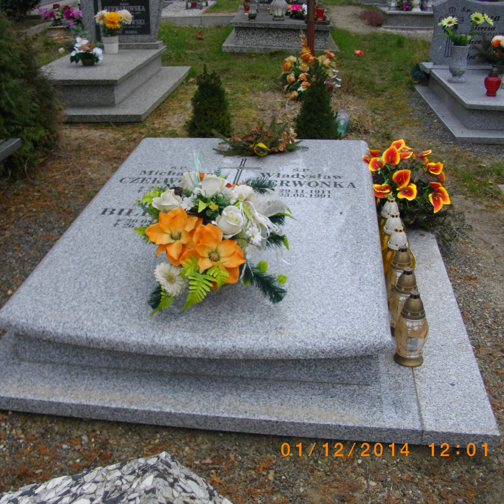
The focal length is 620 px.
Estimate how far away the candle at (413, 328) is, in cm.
213.7
